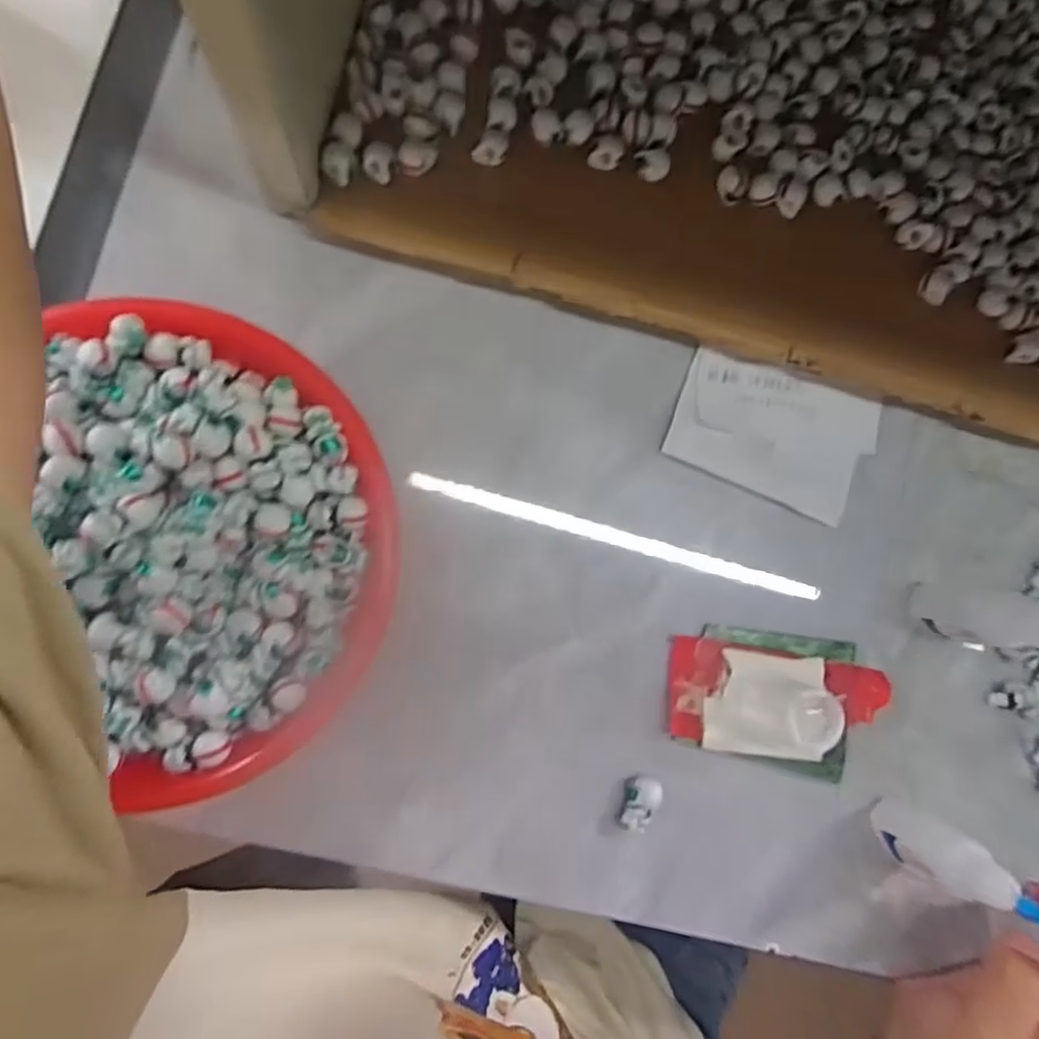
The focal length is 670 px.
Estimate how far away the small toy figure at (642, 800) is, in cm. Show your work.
Edges: (639, 775), (639, 831)
Physical size: about 2.6 cm
Size in the image = 831 - 775 = 56 px
Distance from the camera = focal length * physical size / size in the image = 670 * 2.6 / 56 = 31.1 cm
